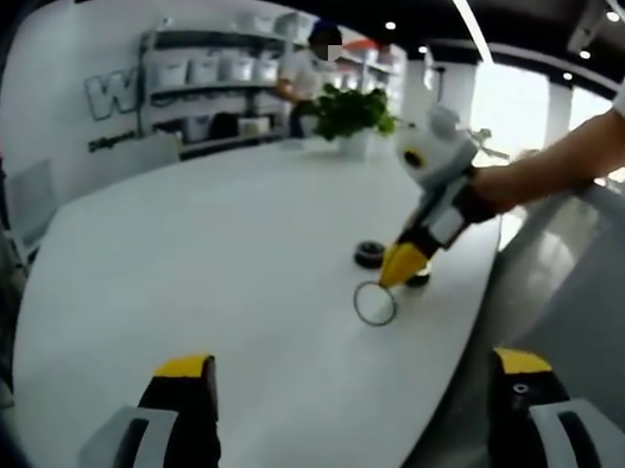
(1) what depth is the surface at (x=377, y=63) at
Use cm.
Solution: 325.2
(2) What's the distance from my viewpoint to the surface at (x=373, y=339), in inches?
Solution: 8.4
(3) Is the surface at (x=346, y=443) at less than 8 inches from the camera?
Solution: yes
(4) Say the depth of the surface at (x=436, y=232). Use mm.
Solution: 206
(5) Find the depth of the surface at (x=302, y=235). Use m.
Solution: 0.393
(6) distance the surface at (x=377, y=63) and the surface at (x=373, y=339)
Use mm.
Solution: 4230
